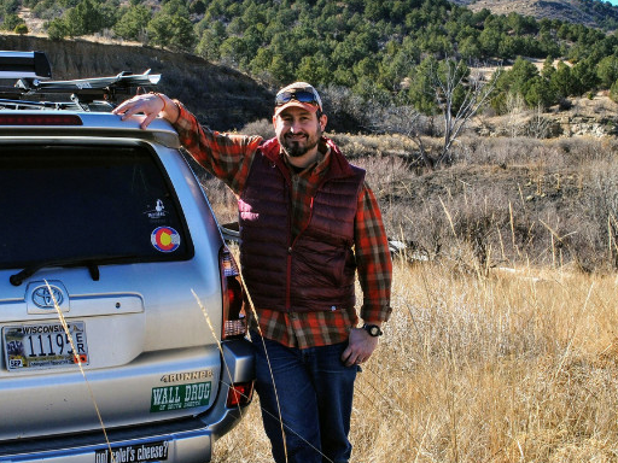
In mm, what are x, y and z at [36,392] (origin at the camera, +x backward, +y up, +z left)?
(-2996, -546, 921)

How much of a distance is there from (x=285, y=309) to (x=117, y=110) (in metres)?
0.98

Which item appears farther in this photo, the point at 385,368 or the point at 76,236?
the point at 385,368

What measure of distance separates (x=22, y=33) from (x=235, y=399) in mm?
71495

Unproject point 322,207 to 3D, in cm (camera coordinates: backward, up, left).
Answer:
(-338, 9, -5)

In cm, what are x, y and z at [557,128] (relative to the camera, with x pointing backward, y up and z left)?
(-5930, 677, -1620)

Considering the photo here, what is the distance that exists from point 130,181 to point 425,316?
11.4 ft

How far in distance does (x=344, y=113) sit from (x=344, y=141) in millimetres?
15957

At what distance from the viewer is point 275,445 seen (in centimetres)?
352

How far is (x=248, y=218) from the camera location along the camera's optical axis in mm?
3539

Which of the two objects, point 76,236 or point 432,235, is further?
point 432,235

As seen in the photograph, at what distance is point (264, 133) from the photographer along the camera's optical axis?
4498 cm

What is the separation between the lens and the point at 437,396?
195 inches

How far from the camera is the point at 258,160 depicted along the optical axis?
3568mm

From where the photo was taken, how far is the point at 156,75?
3.76 meters

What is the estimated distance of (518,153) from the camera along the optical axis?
126 feet

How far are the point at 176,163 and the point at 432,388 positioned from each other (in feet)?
7.48

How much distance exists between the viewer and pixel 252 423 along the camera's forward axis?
5034 millimetres

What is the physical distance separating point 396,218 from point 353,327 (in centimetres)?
1419

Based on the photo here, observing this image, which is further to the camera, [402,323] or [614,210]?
[614,210]

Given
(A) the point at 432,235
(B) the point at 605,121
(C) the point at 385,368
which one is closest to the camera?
(C) the point at 385,368

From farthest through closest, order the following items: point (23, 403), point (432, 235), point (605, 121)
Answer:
point (605, 121), point (432, 235), point (23, 403)

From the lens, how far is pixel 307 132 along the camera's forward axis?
3365mm
